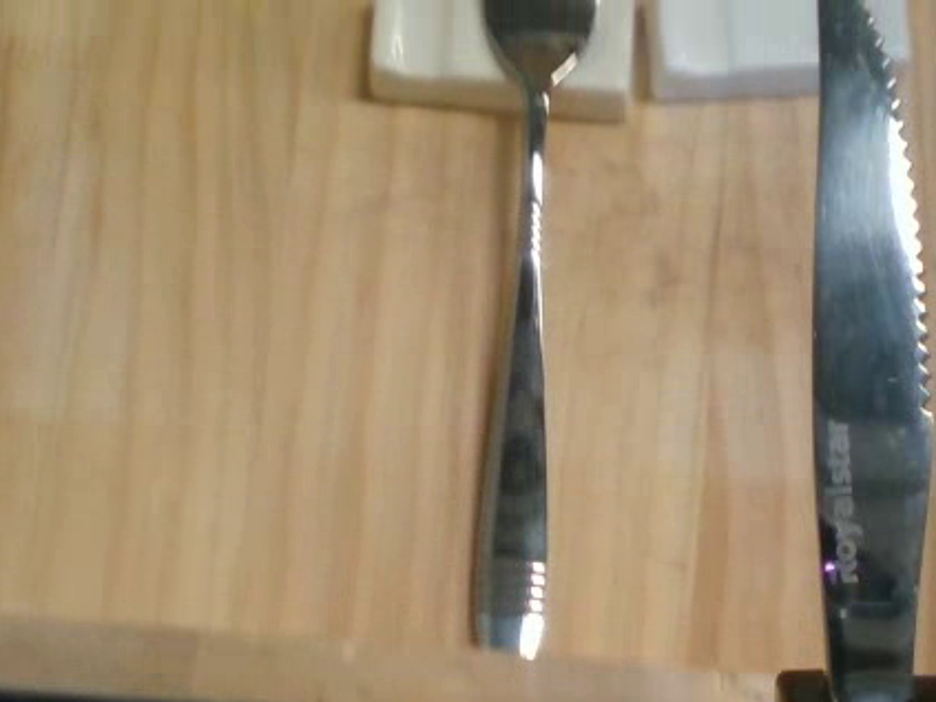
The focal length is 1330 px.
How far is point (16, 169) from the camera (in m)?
0.379
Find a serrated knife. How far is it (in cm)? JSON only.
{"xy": [870, 377], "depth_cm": 17.3}
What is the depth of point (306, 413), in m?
0.375
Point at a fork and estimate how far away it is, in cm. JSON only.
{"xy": [516, 399], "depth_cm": 37.2}
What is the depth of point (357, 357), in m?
0.377
